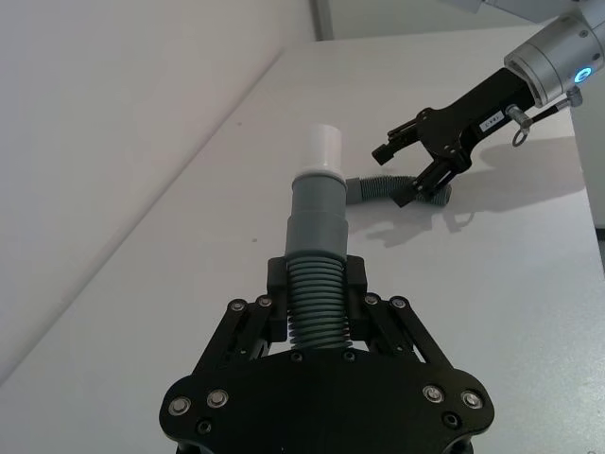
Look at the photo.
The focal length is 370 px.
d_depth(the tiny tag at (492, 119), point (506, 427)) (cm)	7.8
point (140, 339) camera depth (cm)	35.6
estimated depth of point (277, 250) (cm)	40.8
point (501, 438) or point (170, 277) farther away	point (170, 277)
